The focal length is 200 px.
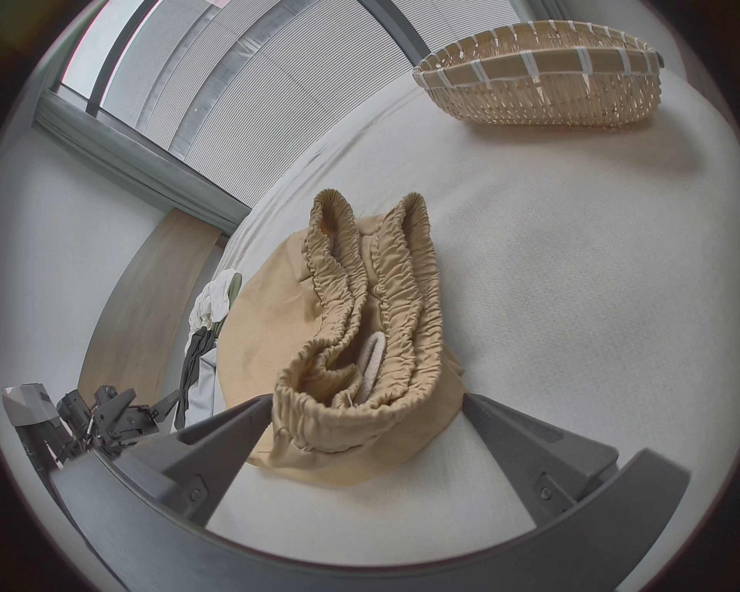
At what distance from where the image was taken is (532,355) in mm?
74

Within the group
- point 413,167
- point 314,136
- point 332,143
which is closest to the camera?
point 413,167

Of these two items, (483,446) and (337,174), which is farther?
(337,174)

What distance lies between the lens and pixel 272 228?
45.9 cm

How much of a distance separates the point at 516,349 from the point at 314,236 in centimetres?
13.3

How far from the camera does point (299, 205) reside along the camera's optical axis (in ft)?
1.284

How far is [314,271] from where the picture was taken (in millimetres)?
127

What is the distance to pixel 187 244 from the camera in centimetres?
93.0

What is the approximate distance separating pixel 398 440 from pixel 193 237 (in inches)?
58.87

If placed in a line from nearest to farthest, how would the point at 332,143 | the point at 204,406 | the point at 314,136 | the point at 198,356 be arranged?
the point at 204,406 → the point at 198,356 → the point at 332,143 → the point at 314,136

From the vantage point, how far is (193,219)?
3.317ft

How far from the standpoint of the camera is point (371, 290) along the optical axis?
0.104 meters

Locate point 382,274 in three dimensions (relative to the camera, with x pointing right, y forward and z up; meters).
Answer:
(0.007, 0.099, 0.011)

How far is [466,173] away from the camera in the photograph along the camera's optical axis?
5.43 inches

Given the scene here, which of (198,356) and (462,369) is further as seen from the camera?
(198,356)

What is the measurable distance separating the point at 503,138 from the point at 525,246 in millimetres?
118

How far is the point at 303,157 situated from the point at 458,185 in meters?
0.911

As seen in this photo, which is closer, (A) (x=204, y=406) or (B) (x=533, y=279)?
(B) (x=533, y=279)

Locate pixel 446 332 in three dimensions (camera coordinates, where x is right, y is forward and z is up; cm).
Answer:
(4.4, 10.8, -2.0)

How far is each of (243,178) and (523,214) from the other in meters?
1.463

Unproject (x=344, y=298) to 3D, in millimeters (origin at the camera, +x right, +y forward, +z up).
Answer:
(-13, 106, -1)

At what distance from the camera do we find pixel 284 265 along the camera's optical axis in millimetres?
195

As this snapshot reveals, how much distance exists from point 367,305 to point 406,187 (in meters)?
0.144
